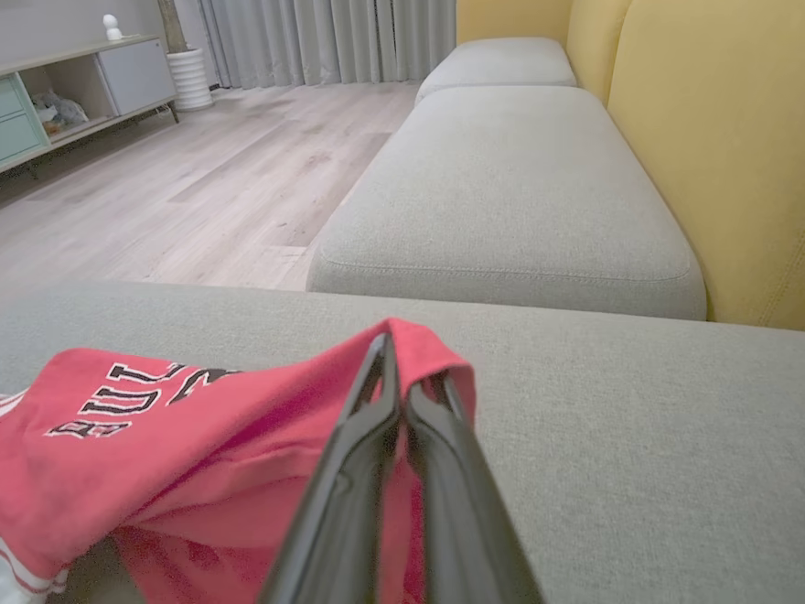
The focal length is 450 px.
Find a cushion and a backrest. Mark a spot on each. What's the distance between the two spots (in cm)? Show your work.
Cushion: at (517, 60), depth ~ 181.3 cm
Backrest: at (797, 97), depth ~ 46.4 cm
Gap across the image ~ 78.9 cm
Depth gap = 181.3 - 46.4 = 134.9 cm
Straight-line distance = sqrt(gap across the image**2 + depth gap**2) = sqrt(78.9**2 + 134.9**2) = 156.3 cm
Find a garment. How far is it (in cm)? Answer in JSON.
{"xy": [101, 440], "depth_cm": 23.6}
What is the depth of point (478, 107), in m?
1.18
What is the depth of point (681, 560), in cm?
25.5
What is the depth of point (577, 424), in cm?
33.5
